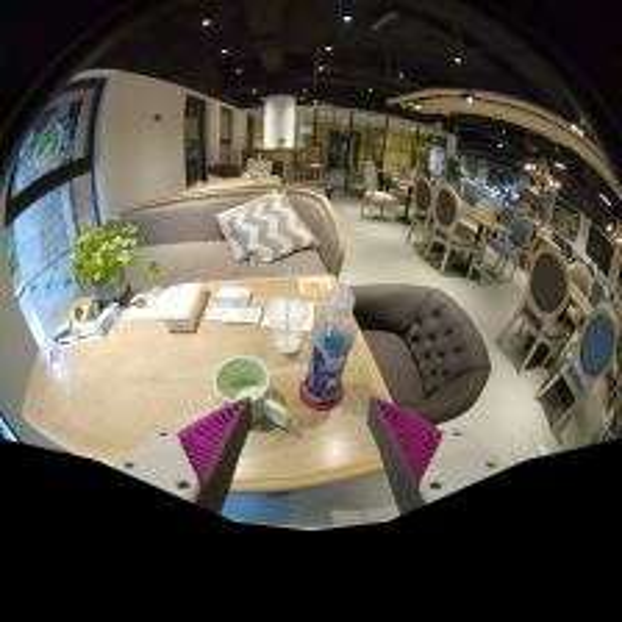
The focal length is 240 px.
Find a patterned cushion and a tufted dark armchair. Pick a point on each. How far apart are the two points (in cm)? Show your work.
Patterned cushion: pixel (267, 226), depth ≈ 131.5 cm
Tufted dark armchair: pixel (431, 340), depth ≈ 83.8 cm
Offset in the image plane ≈ 92.1 cm
Depth offset = 131.5 − 83.8 = 47.7 cm
Straight-line distance = √(offset in the image plane² + depth offset²) = √(92.1² + 47.7²) = 103.7 cm
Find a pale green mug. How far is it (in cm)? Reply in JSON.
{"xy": [248, 384], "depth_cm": 45.3}
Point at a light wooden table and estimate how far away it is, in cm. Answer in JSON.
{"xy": [140, 395], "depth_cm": 40.2}
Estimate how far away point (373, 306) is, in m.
0.961
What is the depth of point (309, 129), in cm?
483.4
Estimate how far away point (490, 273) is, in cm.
263.8
